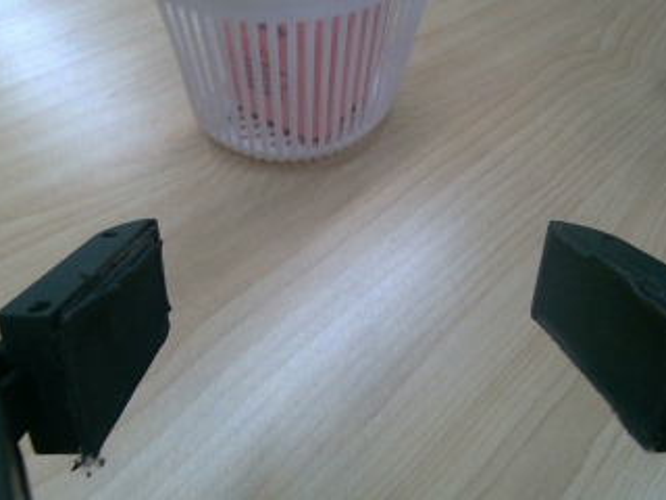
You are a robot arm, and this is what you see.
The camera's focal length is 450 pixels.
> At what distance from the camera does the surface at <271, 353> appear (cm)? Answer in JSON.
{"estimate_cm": 18.5}
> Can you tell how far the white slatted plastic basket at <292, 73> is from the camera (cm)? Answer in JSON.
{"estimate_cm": 19.3}
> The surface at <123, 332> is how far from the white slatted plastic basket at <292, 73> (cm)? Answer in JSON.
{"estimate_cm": 14.6}
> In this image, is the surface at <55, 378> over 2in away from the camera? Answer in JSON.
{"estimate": true}
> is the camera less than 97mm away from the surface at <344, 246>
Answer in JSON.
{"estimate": false}
